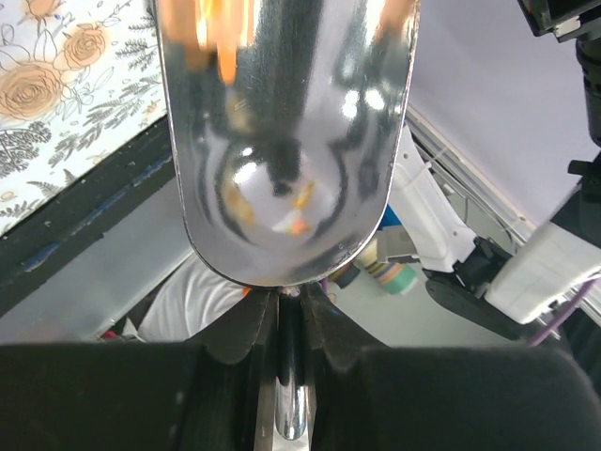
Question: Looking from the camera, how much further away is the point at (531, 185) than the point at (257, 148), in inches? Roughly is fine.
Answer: By about 23 inches.

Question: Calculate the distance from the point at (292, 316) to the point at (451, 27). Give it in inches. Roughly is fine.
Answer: Looks like 26 inches.

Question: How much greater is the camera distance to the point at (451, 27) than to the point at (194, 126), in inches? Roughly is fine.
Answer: Roughly 20 inches.

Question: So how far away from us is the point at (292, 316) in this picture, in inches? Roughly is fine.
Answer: 4 inches, roughly.

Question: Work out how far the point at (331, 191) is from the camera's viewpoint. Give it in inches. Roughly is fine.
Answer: Its depth is about 4 inches.

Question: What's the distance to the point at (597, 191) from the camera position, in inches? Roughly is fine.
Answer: About 10 inches.

